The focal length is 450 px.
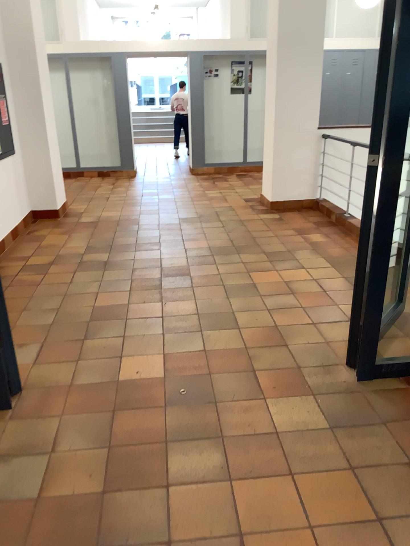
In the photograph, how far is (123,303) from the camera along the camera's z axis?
11.2 ft

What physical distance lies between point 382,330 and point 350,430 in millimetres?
565

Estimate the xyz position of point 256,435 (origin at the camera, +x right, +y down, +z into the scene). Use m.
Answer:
(0.24, 0.77, 2.07)

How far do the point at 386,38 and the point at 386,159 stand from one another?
52 cm

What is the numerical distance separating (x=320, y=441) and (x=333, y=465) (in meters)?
0.14

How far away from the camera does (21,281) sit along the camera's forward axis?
3.86 metres

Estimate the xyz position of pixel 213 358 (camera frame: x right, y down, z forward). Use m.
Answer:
(0.06, 0.54, 2.67)

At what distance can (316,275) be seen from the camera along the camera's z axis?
12.6 feet

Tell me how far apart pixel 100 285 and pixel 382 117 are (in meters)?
2.49

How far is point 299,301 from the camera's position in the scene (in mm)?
3383

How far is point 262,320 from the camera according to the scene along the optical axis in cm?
312

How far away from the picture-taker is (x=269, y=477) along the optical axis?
6.02 feet

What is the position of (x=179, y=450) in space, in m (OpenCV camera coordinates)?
(-0.11, 0.80, 1.99)

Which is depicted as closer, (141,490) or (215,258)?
(141,490)

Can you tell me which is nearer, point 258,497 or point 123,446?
point 258,497

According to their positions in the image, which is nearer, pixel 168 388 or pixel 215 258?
pixel 168 388

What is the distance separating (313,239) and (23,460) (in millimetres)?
3567

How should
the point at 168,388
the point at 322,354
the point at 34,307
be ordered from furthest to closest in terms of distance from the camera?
the point at 34,307 > the point at 322,354 > the point at 168,388

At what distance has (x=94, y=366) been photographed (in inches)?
103

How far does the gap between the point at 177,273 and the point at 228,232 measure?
1.23m

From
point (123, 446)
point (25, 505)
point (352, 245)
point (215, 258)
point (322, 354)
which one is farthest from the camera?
point (352, 245)

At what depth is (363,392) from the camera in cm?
233

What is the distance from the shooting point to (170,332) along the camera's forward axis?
296 centimetres
